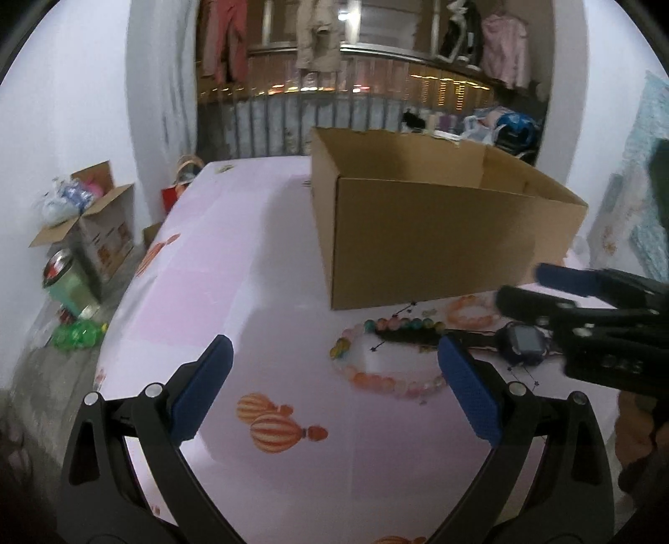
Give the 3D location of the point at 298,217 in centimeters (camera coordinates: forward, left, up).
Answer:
(35.8, 5.3, 6.8)

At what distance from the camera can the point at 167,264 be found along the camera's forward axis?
0.264m

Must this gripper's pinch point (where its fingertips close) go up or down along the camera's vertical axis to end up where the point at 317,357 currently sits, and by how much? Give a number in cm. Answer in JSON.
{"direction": "down", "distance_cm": 3.6}

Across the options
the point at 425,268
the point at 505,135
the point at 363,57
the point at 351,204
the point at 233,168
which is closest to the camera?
the point at 351,204

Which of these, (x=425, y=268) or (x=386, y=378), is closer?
(x=386, y=378)

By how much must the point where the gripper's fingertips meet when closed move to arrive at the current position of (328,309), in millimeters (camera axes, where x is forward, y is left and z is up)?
(97, 6, -5)

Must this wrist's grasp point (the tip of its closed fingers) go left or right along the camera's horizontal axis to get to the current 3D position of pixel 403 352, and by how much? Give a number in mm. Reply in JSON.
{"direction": "right", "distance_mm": 55}

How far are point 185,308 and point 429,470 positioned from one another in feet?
0.805

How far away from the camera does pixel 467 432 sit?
0.445 feet

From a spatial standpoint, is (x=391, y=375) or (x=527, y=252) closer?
(x=391, y=375)

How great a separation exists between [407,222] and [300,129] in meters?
2.376

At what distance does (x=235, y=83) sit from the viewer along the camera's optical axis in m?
1.601

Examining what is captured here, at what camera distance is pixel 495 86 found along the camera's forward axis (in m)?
1.697

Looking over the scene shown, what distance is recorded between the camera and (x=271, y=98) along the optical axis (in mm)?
1948

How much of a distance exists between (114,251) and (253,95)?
5.959ft

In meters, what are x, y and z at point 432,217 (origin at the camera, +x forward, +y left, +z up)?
(0.172, -0.070, 0.034)

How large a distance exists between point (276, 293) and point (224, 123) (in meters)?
2.513

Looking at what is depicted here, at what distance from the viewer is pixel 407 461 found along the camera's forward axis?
125mm

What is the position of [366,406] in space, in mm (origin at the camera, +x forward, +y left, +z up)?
(158, -21, -97)

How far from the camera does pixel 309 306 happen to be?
23.0cm

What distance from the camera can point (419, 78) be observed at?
1793 mm

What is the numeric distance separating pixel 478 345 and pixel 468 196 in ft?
0.417

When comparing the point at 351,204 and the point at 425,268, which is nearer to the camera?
the point at 351,204

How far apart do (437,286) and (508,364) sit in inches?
3.98

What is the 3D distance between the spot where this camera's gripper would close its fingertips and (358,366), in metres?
0.070

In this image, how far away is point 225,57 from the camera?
1400 millimetres

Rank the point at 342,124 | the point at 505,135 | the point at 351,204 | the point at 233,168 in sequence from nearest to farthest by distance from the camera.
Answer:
the point at 351,204 → the point at 233,168 → the point at 505,135 → the point at 342,124
